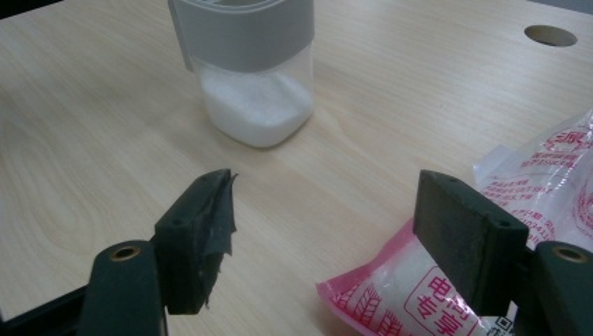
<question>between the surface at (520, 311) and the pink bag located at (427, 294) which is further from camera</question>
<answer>the pink bag located at (427, 294)</answer>
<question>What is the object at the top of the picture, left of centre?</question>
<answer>A clear container with a grey upper part</answer>
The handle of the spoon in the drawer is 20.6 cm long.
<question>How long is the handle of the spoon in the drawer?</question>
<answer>The spoon's handle is 20.6 cm long.</answer>
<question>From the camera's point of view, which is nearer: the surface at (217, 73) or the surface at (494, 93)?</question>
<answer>the surface at (217, 73)</answer>
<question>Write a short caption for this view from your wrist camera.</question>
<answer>My gripper is open above a light wooden table with a packet and a container of white powder or granules on it.</answer>
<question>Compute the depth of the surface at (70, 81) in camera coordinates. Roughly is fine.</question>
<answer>about 300 mm</answer>
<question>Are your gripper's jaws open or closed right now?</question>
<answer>They are open, with a gap between them.</answer>
